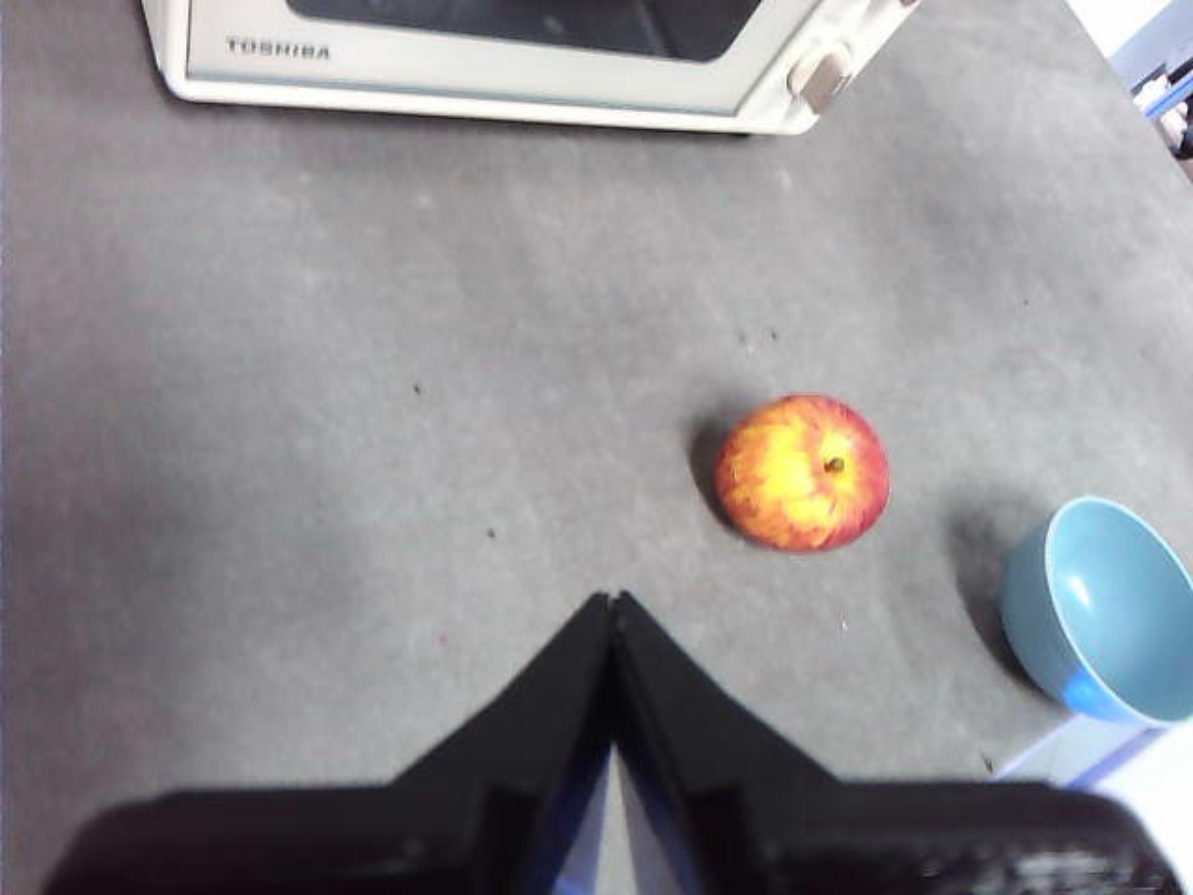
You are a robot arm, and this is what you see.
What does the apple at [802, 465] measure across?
0.079 m
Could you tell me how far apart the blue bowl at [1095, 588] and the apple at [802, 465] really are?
0.234 m
